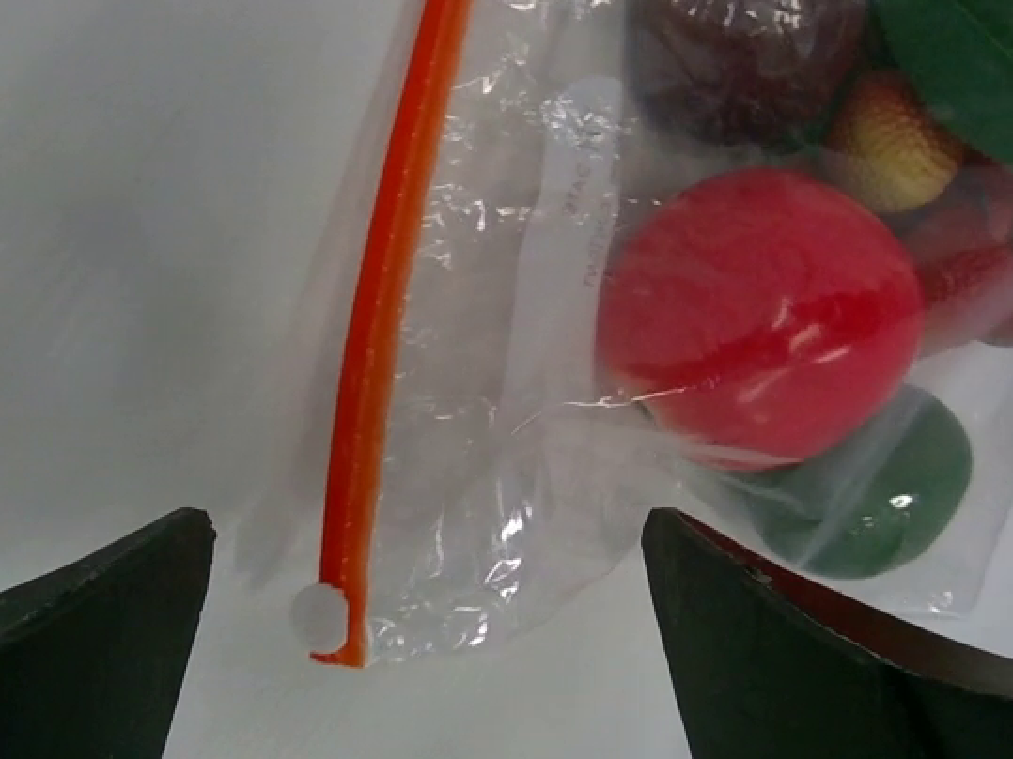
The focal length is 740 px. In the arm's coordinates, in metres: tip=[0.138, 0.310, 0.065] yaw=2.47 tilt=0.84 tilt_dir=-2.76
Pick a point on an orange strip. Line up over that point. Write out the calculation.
Orange strip: at (371, 352)
Going straight down, the gripper lands at: (340, 476)
Gap right in the picture ≈ 0.008 m
Gap up in the picture ≈ 0.032 m
Picture right, in the arm's axes = (cos(yaw), sin(yaw)) = (cos(2.47), sin(2.47)) = (-0.783, 0.622)
Picture up, in the arm's axes = (-sin(yaw), cos(yaw)) = (-0.622, -0.783)
Move = gap right × picture right + gap up × picture up = 0.008 × (-0.783, 0.622) + 0.032 × (-0.622, -0.783) = (-0.026, -0.020) m
New position = tip + move = (0.138, 0.310) + (-0.026, -0.020) = (0.112, 0.290) m
Length of the move = √((-0.026)² + (-0.020)²) = 0.033 m
Lined up before the move (within 0.02 m)? 0.033 ≥ 0.02, so no
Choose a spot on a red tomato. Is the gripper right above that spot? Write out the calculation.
Red tomato: at (763, 309)
Going straight down, the gripper lands at: (340, 476)
Gap right in the picture ≈ 0.079 m
Gap up in the picture ≈ 0.044 m
Picture right, in the arm's axes = (cos(yaw), sin(yaw)) = (cos(2.47), sin(2.47)) = (-0.783, 0.622)
Picture up, in the arm's axes = (-sin(yaw), cos(yaw)) = (-0.622, -0.783)
Move = gap right × picture right + gap up × picture up = 0.079 × (-0.783, 0.622) + 0.044 × (-0.622, -0.783) = (-0.089, 0.015) m
New position = tip + move = (0.138, 0.310) + (-0.089, 0.015) = (0.049, 0.325) m
Length of the move = √((-0.089)² + 0.015²) = 0.090 m
Lined up (within 0.02 m)? 0.090 ≥ 0.02, so no
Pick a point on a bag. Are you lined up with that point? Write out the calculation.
Bag: at (703, 258)
Going straight down, the gripper lands at: (340, 476)
Gap right in the picture ≈ 0.076 m
Gap up in the picture ≈ 0.055 m
Picture right, in the arm's axes = (cos(yaw), sin(yaw)) = (cos(2.47), sin(2.47)) = (-0.783, 0.622)
Picture up, in the arm's axes = (-sin(yaw), cos(yaw)) = (-0.622, -0.783)
Move = gap right × picture right + gap up × picture up = 0.076 × (-0.783, 0.622) + 0.055 × (-0.622, -0.783) = (-0.094, 0.004) m
New position = tip + move = (0.138, 0.310) + (-0.094, 0.004) = (0.044, 0.314) m
Length of the move = √((-0.094)² + 0.004²) = 0.094 m
Lined up (within 0.02 m)? 0.094 ≥ 0.02, so no
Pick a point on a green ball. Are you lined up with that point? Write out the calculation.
Green ball: at (854, 511)
Going straight down, the gripper lands at: (340, 476)
Gap right in the picture ≈ 0.157 m
Gap up in the picture ≈ -0.021 m
Picture right, in the arm's axes = (cos(yaw), sin(yaw)) = (cos(2.47), sin(2.47)) = (-0.783, 0.622)
Picture up, in the arm's axes = (-sin(yaw), cos(yaw)) = (-0.622, -0.783)
Move = gap right × picture right + gap up × picture up = 0.157 × (-0.783, 0.622) + (-0.021) × (-0.622, -0.783) = (-0.110, 0.114) m
New position = tip + move = (0.138, 0.310) + (-0.110, 0.114) = (0.028, 0.424) m
Length of the move = √((-0.110)² + 0.114²) = 0.158 m
Lined up (within 0.02 m)? 0.158 ≥ 0.02, so no
